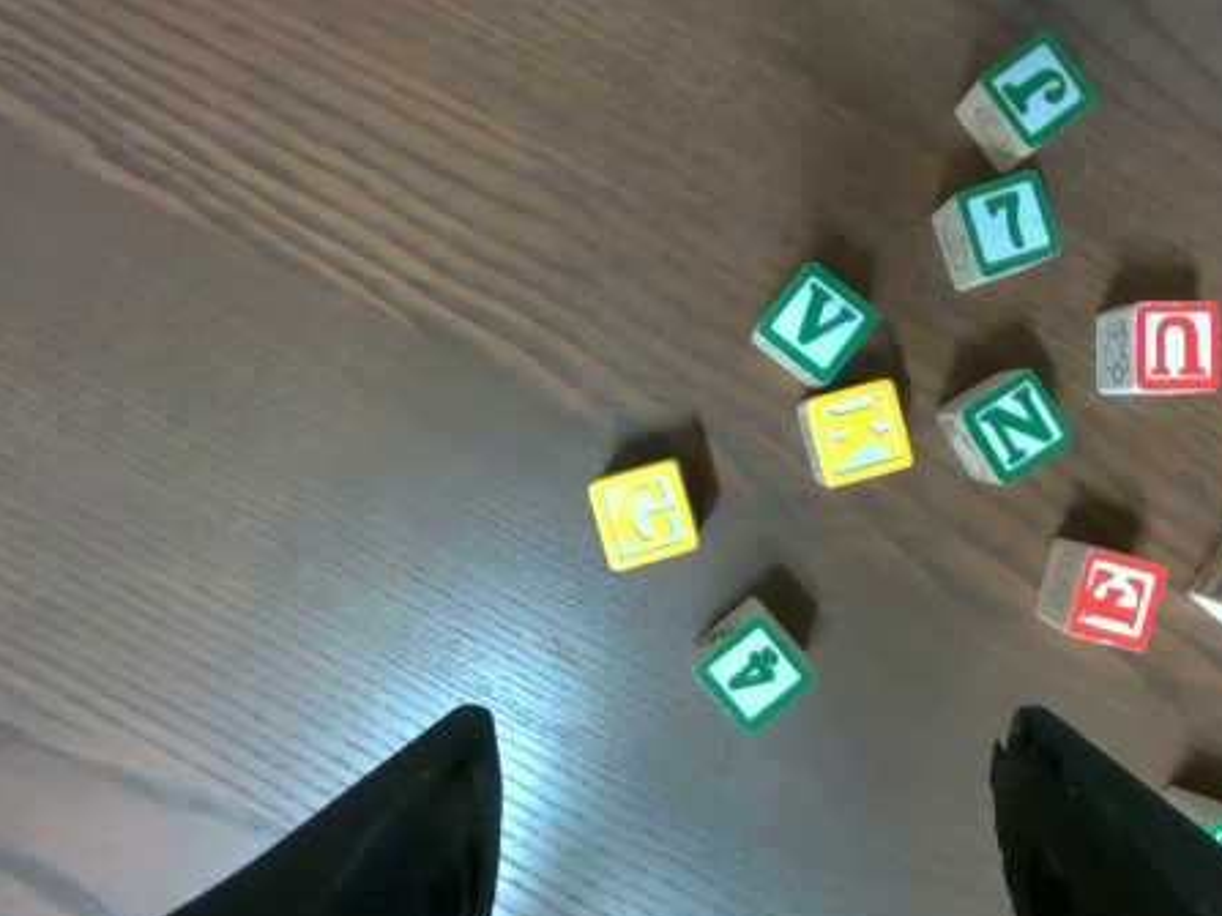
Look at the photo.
Operator: After swapping the positions of the yellow block at (641, 507) and the yellow cube at (854, 425) in an editor, which side of the yellow cube at (854, 425) is the yellow block at (641, 507) on, left or right?
Robot: Right
Operator: If a sideways scanning beam hits the yellow cube at (854, 425) after the yellow block at (641, 507), is it travelling toward the left or right?
Robot: Right
